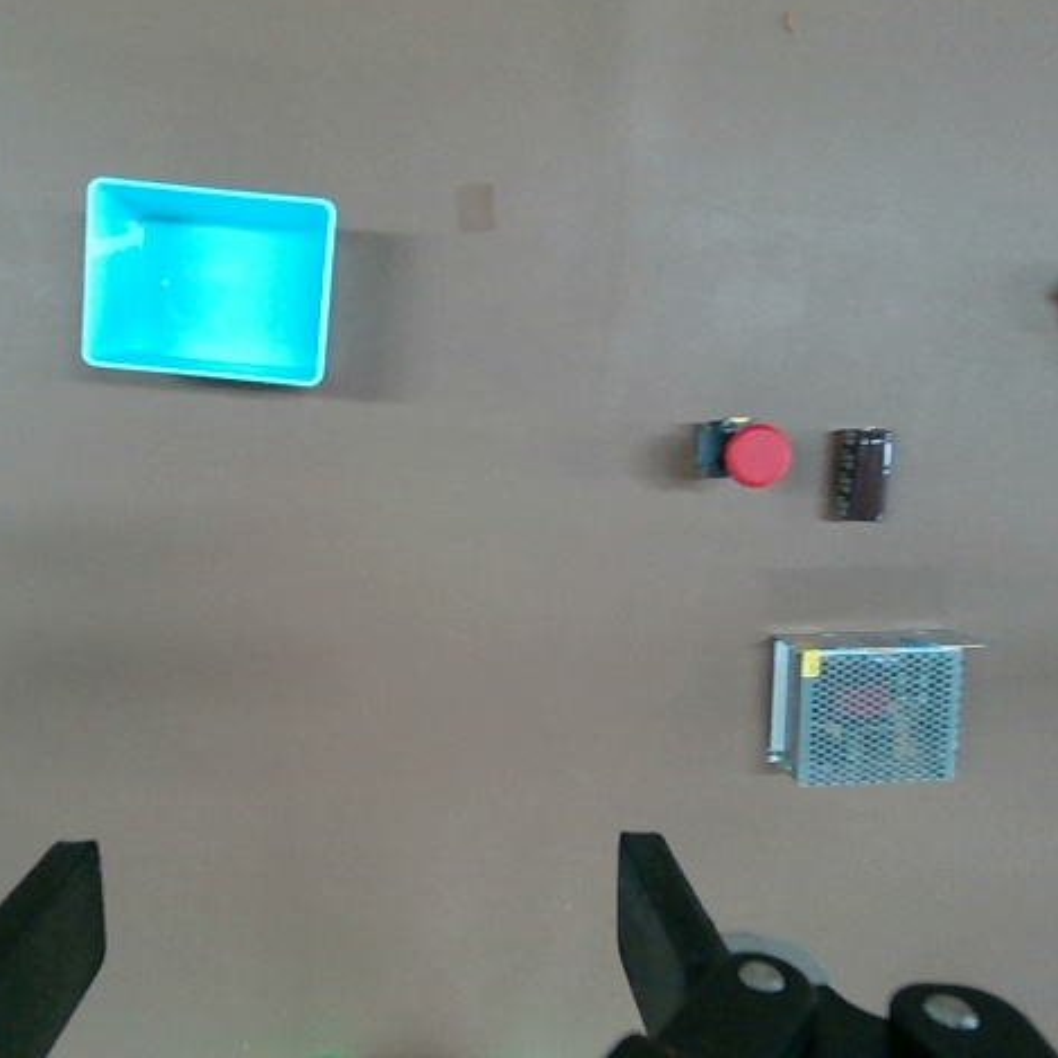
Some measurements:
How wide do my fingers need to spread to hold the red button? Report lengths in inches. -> 1.6 inches
